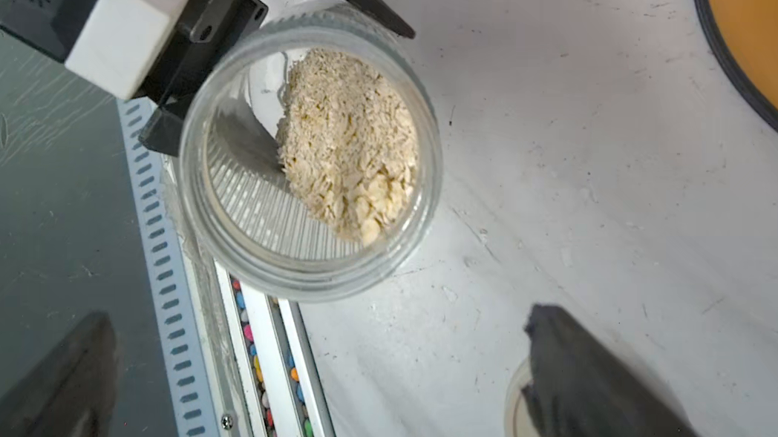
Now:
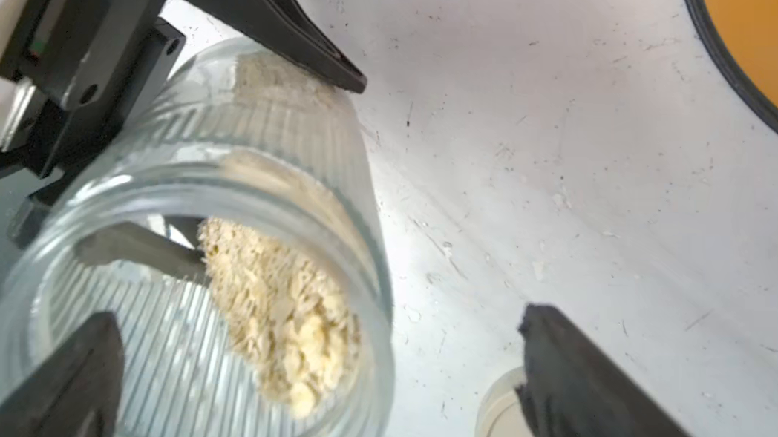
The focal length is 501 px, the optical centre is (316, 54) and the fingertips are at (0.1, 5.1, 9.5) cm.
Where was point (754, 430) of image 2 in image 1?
[766, 408]
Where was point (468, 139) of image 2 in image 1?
[504, 138]
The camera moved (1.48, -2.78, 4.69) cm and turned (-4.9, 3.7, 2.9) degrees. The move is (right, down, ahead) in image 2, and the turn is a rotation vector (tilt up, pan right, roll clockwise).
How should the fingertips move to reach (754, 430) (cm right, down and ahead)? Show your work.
Match in image 1: (766, 408)
Lens distortion: small
With the camera's turn undone = (766, 408) rotated by (4.9, -3.7, -2.9) degrees = (705, 312)
Parallax in y = 312 - 430 = -118 px
Pixels from centre = 312 - 54 = 258 px
Depth = (focal length * move down - pixels from centre * move ahead) / parallax = (501 * (-2.78) - 258 * 4.69) / (-118) = (-1392.78 - 1210.02) / (-118) = -2602.8 / (-118) = 22.1 cm
Right of the camera ~ 19.4 cm
Down from the camera ~ 15.6 cm
Offset = (right, down, depth) - fingertips = (19.4, 15.6, 22.1) - (0.1, 5.1, 9.5) = (19.3, 10.5, 12.6) cm
Between the fingers? no
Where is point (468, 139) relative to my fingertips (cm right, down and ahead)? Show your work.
Match in image 1: (504, 138)
Lens distortion: small
With the camera's turn undone = (504, 138) rotated by (4.9, -3.7, -2.9) degrees = (469, 85)
Parallax in y = 85 - 139 = -54 px
Pixels from centre = 85 - 54 = 31 px
Depth = (focal length * move down - pixels from centre * move ahead) / parallax = (501 * (-2.78) - 31 * 4.69) / (-54) = (-1392.78 - 145.39) / (-54) = -1538.17 / (-54) = 28.5 cm
Right of the camera ~ 8.7 cm
Down from the camera ~ 4.5 cm
Offset = (right, down, depth) - fingertips = (8.7, 4.5, 28.5) - (0.1, 5.1, 9.5) = (8.6, -0.6, 19.0) cm
Between the fingers? no
